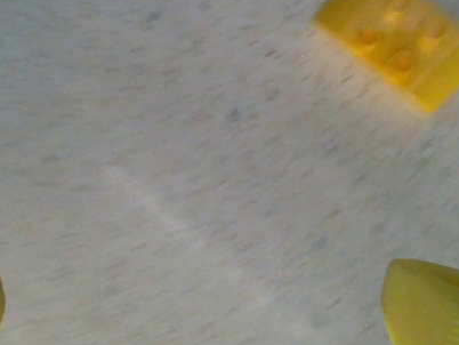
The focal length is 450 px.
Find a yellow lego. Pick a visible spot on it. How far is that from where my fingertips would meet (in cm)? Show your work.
Where the fingertips would meet: at (191, 282), depth ≈ 9.3 cm
Yellow lego: at (402, 34), depth ≈ 16.9 cm
Forward = object depth − fingertip depth = 16.9 − 9.3 = 7.6 cm
Right of the fingertips ≈ 8.2 cm
Down from the fingertips ≈ -6.6 cm
Total distance = √(forward² + right² + down²) = √(7.6² + 8.2² + (-6.6)²) = 13.0 cm
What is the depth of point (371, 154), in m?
0.196
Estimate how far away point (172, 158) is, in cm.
23.3
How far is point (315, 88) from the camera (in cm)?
20.1
